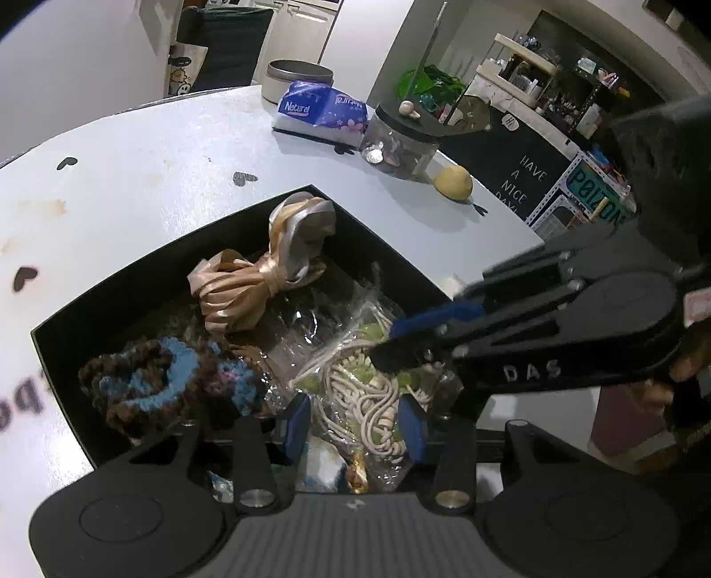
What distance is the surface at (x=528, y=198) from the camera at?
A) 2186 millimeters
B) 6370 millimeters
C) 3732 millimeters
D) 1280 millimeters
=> D
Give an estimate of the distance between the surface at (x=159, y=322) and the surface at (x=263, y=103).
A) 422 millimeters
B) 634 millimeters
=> A
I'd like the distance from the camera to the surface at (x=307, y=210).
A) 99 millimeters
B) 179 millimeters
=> B
